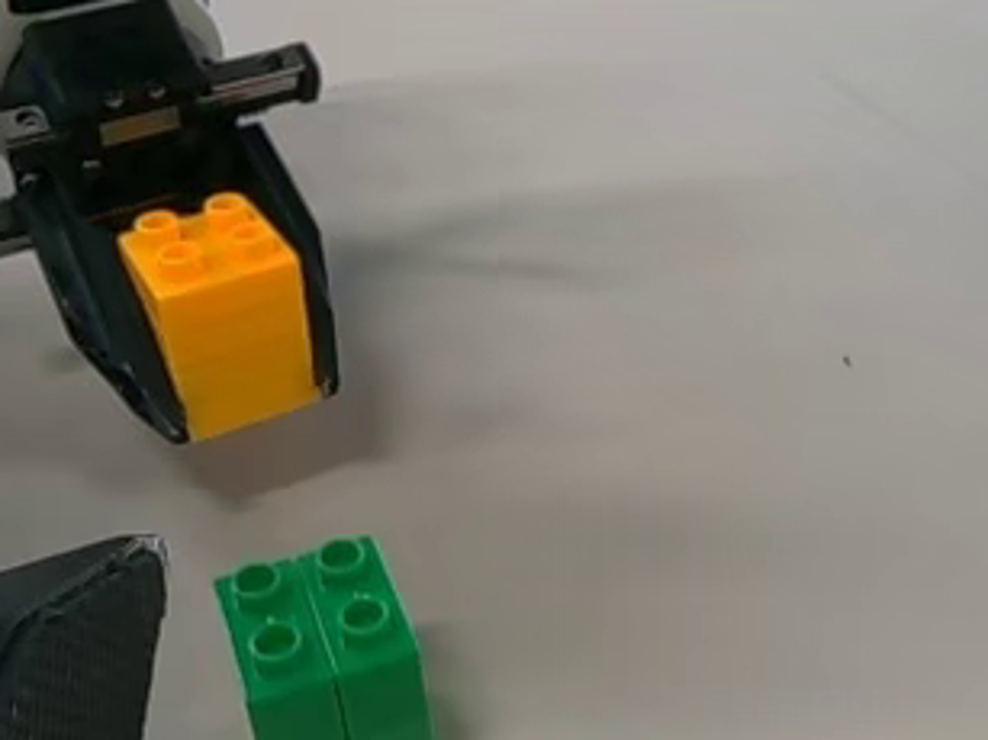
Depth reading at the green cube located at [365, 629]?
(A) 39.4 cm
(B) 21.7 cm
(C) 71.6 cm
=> B
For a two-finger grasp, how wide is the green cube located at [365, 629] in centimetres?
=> 1.4 cm
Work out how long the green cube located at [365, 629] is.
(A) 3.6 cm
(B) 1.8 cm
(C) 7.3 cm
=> A
